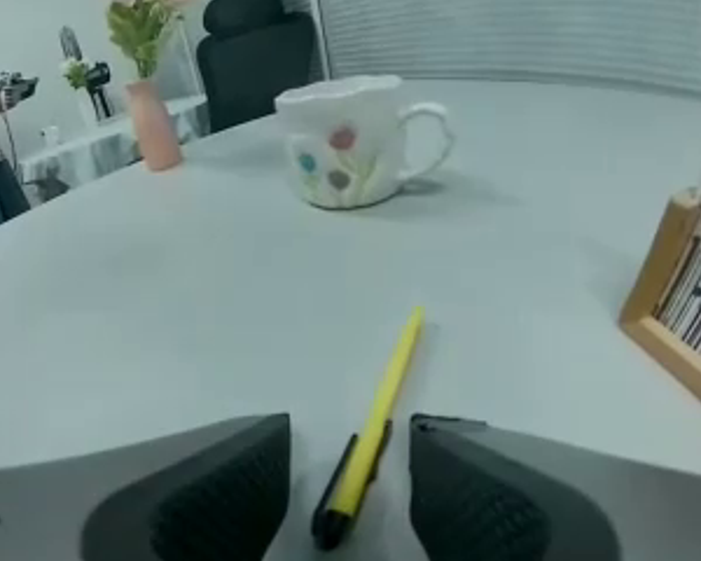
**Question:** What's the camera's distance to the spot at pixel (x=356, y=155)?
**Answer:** 23.8 centimeters

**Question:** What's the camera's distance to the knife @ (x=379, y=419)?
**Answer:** 11.6 centimeters

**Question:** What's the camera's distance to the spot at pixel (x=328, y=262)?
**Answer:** 21.5 centimeters

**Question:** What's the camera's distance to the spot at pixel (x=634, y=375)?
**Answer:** 12.0 centimeters

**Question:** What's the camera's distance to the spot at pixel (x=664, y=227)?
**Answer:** 11.1 centimeters

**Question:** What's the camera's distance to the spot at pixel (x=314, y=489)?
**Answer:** 11.1 centimeters

